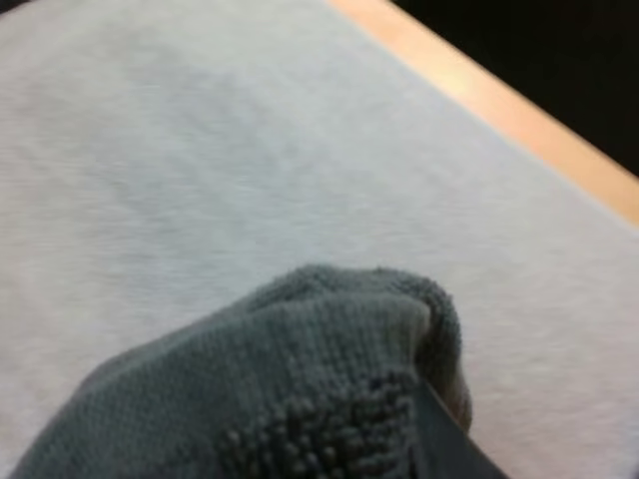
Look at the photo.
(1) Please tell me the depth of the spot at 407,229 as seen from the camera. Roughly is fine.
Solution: 51 centimeters
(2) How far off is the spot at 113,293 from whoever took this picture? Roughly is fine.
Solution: 45 centimeters
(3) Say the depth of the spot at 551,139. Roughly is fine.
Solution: 60 centimeters
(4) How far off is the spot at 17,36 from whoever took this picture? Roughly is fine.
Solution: 55 centimeters
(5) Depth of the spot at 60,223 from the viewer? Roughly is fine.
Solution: 47 centimeters
